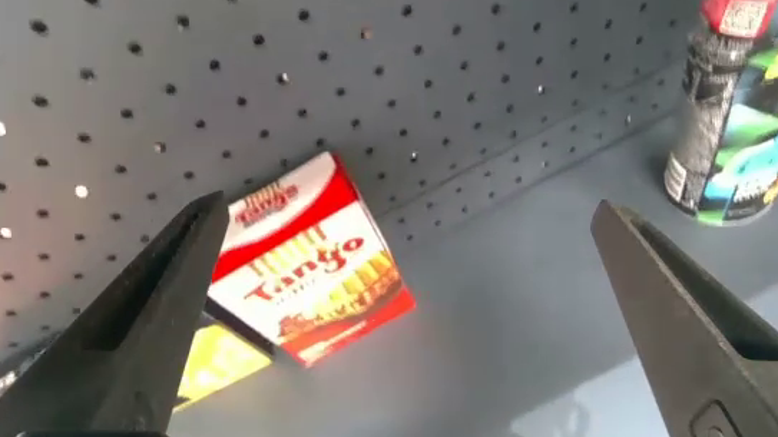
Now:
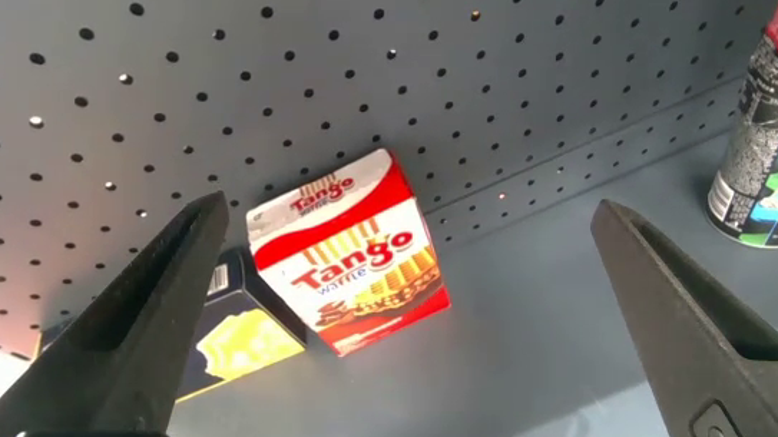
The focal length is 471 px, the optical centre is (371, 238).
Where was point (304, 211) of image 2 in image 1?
[249, 223]
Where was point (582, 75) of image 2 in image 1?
[526, 63]
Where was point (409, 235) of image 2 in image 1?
[360, 240]
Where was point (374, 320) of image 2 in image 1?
[337, 327]
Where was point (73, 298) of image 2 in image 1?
[21, 330]
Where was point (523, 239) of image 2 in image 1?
[485, 233]
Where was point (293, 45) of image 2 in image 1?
[216, 53]
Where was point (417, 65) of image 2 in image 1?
[353, 65]
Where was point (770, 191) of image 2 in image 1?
[719, 167]
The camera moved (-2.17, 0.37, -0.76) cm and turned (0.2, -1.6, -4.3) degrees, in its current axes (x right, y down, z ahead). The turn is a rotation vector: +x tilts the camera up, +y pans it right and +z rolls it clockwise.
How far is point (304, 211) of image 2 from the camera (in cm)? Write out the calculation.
Same point in image 1: (249, 223)
Lens distortion: small
With the camera's turn undone = (249, 223) rotated by (-0.2, 1.6, 4.3) degrees = (264, 216)
Shift in x = 264 - 304 = -40 px
Pixels from centre = 264 - 371 = -107 px
Depth = (focal length * move right - pixels from centre * move ahead) / shift = (471 * (-2.17) - (-107) * (-0.76)) / (-40) = (-1022.07 - 81.32) / (-40) = -1103.39 / (-40) = 27.6 cm
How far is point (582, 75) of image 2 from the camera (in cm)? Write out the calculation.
Same point in image 1: (526, 63)
Lens distortion: small
With the camera's turn undone = (526, 63) rotated by (-0.2, 1.6, 4.3) degrees = (553, 76)
Shift in x = 553 - 582 = -29 px
Pixels from centre = 553 - 371 = 182 px
Depth = (focal length * move right - pixels from centre * move ahead) / shift = (471 * (-2.17) - 182 * (-0.76)) / (-29) = (-1022.07 - (-138.32)) / (-29) = -883.75 / (-29) = 30.5 cm
